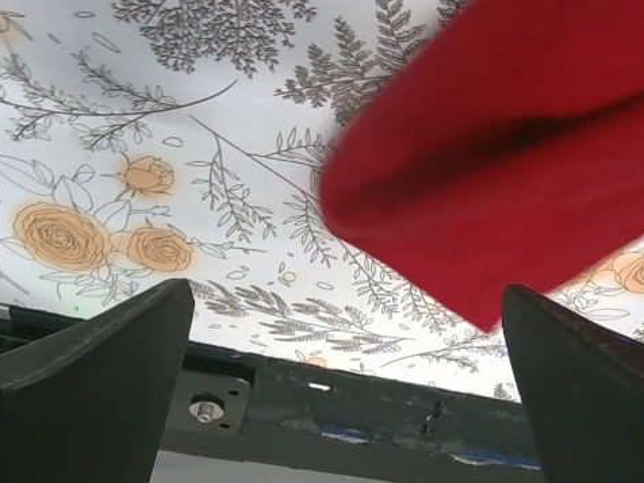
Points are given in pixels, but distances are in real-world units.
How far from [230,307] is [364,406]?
114 mm

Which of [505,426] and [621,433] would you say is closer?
[621,433]

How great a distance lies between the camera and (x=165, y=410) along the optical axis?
13.5 cm

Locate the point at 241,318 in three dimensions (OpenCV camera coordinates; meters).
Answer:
(-0.039, 0.037, 0.261)

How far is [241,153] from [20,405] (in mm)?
131

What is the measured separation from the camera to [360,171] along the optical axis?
0.19 metres

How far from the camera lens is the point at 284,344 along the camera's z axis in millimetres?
273

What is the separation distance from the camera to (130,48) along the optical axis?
170 mm

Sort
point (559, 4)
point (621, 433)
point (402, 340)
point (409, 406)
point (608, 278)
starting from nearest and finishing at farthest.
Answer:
point (621, 433) < point (559, 4) < point (608, 278) < point (402, 340) < point (409, 406)

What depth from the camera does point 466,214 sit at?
0.656 ft

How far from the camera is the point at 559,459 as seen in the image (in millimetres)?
108

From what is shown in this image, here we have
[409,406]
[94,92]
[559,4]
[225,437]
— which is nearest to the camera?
[559,4]

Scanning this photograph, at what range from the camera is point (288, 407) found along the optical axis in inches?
12.56

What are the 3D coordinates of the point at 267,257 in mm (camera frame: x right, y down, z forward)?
(-23, 7, 231)

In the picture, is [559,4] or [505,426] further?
[505,426]

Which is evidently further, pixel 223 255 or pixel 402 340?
pixel 402 340

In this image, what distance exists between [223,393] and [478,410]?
14.9 centimetres

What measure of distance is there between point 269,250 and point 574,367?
0.15 metres

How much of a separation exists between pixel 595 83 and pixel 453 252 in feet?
0.28

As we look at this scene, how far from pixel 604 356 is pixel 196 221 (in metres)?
0.17

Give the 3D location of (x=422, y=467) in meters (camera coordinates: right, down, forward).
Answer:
(0.069, 0.154, 0.360)

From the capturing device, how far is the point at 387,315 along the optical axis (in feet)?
0.83

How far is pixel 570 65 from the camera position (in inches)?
6.30
